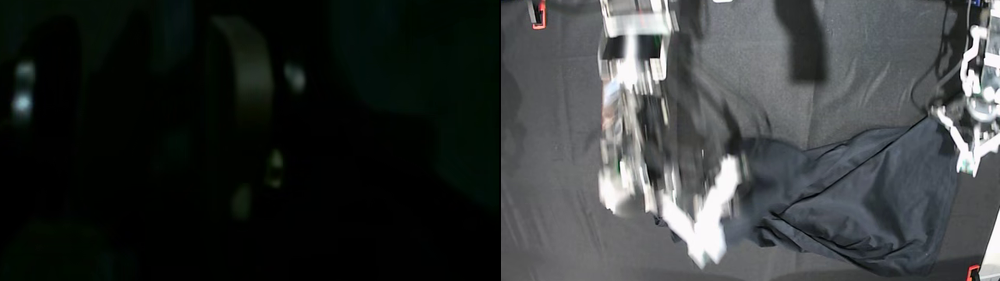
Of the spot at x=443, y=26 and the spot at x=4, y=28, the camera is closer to the spot at x=443, y=26.
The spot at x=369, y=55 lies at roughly 0.145 m from the camera.
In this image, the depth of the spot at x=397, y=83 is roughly 0.144 m.
